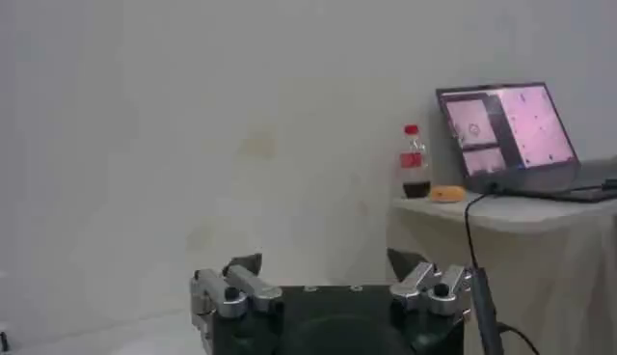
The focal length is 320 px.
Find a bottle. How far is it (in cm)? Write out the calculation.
Pixel: (415, 156)
Opposite edges: (400, 162), (427, 160)
Apparent size = sqrt((427 - 400)^2 + (162 - 160)^2) = 27 px
Physical size ≈ 6.0 cm
Distance = focal length * physical size / apparent size = 320 * 6.0 / 27 = 71.1 cm
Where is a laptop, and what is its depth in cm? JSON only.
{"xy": [515, 150], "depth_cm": 79.2}
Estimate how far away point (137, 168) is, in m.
0.63
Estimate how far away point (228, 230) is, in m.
0.69
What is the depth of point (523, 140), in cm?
81.0
